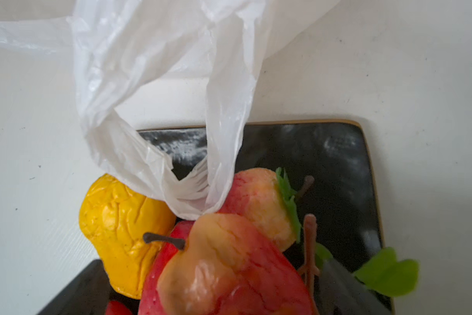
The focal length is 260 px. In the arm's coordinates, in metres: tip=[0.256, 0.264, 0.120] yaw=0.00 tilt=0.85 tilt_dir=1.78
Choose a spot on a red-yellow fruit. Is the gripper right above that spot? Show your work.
Red-yellow fruit: at (227, 286)
Spot straight below the gripper: (217, 268)
Offset right in the image ≈ 0.004 m
Offset up in the image ≈ -0.005 m
Image right, in the arm's axes = (cos(yaw), sin(yaw)) = (cos(0.00), sin(0.00)) = (1.000, 0.000)
Image up, in the arm's axes = (-sin(yaw), cos(yaw)) = (0.000, 1.000)
Move = offset right × image right + offset up × image up = 0.004 × (1.000, 0.000) + (-0.005) × (0.000, 1.000) = (0.004, -0.005) m
Target = tip + move = (0.256, 0.264) + (0.004, -0.005) = (0.260, 0.259) m
Distance to move = √(0.004² + (-0.005)²) = 0.006 m
Lined up (within 0.02 m)? 0.006 < 0.02, so yes
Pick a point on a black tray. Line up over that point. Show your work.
Black tray: at (335, 148)
Spot straight below the gripper: (217, 268)
Offset right in the image ≈ 0.070 m
Offset up in the image ≈ 0.065 m
Image right, in the arm's axes = (cos(yaw), sin(yaw)) = (cos(0.00), sin(0.00)) = (1.000, 0.000)
Image up, in the arm's axes = (-sin(yaw), cos(yaw)) = (0.000, 1.000)
Move = offset right × image right + offset up × image up = 0.070 × (1.000, 0.000) + 0.065 × (0.000, 1.000) = (0.070, 0.065) m
Target = tip + move = (0.256, 0.264) + (0.070, 0.065) = (0.326, 0.329) m
Distance to move = √(0.070² + 0.065²) = 0.096 m
Already lined up (within 0.02 m)? 0.096 ≥ 0.02, so no
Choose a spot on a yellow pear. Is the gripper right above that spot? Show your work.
Yellow pear: at (123, 225)
Spot straight below the gripper: (217, 268)
Offset right in the image ≈ -0.066 m
Offset up in the image ≈ 0.017 m
Image right, in the arm's axes = (cos(yaw), sin(yaw)) = (cos(0.00), sin(0.00)) = (1.000, 0.000)
Image up, in the arm's axes = (-sin(yaw), cos(yaw)) = (0.000, 1.000)
Move = offset right × image right + offset up × image up = -0.066 × (1.000, 0.000) + 0.017 × (0.000, 1.000) = (-0.066, 0.017) m
Target = tip + move = (0.256, 0.264) + (-0.066, 0.017) = (0.190, 0.281) m
Distance to move = √((-0.066)² + 0.017²) = 0.068 m
Lined up (within 0.02 m)? 0.068 ≥ 0.02, so no
